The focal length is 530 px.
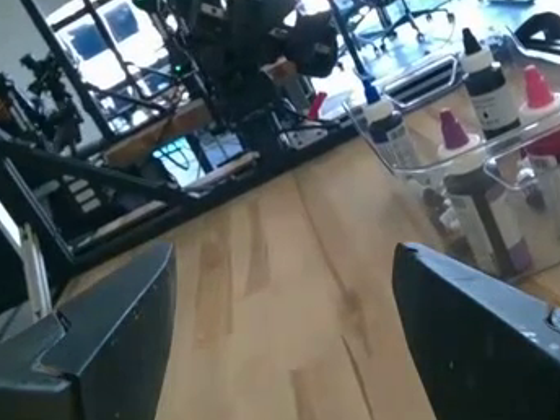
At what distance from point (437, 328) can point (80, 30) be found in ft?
12.52

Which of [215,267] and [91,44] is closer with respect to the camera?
[215,267]

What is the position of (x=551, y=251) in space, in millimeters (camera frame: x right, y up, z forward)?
(178, -27, 361)

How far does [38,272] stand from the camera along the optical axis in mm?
728

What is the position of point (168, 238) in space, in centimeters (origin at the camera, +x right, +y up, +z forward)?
(-15.7, -4.0, 74.2)

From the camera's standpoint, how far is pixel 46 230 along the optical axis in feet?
2.50

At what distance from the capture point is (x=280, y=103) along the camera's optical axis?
0.74 m

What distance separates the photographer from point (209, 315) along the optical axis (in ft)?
1.67

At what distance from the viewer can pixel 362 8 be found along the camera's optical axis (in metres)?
4.29

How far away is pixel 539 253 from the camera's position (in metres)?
0.36

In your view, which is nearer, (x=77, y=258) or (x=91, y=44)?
(x=77, y=258)

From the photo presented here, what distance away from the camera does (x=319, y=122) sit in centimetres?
78.5

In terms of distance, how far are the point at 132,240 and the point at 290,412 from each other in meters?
0.49

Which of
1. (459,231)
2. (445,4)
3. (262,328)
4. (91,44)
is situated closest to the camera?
(459,231)

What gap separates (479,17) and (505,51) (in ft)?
13.26

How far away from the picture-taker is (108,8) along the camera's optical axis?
3572 mm

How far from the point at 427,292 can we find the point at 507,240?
0.29m

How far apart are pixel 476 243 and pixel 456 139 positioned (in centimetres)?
7.3

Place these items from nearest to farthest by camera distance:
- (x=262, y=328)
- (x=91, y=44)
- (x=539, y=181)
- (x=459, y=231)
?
(x=539, y=181)
(x=459, y=231)
(x=262, y=328)
(x=91, y=44)

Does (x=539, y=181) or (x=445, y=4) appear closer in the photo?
(x=539, y=181)

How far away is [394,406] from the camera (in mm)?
321

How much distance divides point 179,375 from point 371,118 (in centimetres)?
28.7

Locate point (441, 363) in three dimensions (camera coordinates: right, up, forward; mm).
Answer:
(27, -26, 91)
